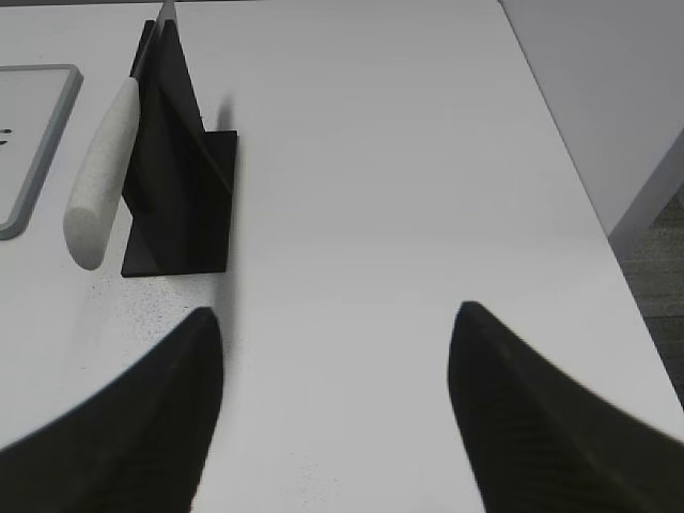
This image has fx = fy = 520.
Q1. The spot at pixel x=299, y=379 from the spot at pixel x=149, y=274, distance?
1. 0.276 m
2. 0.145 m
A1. 2

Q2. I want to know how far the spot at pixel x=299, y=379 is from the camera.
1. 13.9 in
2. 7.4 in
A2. 1

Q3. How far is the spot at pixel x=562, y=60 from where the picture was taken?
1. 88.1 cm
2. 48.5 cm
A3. 2

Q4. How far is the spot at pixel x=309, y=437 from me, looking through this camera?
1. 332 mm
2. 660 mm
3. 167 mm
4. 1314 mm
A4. 1

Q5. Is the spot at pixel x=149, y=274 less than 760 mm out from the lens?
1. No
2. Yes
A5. 2

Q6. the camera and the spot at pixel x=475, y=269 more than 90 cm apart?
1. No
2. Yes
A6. 1

